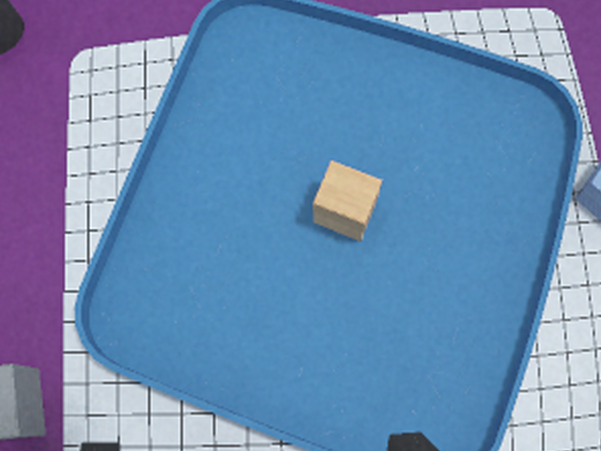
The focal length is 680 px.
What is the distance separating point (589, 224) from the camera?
400 millimetres

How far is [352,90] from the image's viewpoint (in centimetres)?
42.4

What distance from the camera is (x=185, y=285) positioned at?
1.290ft

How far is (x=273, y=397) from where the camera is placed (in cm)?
37.5

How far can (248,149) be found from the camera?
0.415m
